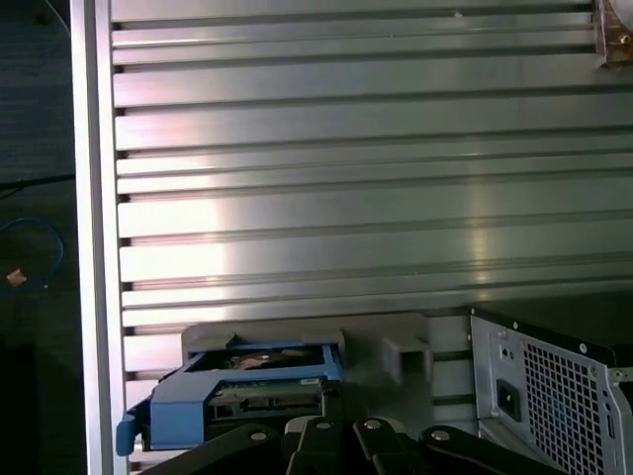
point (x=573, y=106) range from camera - 0.363 metres
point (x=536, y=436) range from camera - 0.275 metres
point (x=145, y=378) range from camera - 0.347 metres
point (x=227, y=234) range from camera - 0.353 metres
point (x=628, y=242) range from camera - 0.361 metres
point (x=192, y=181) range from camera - 0.353 metres
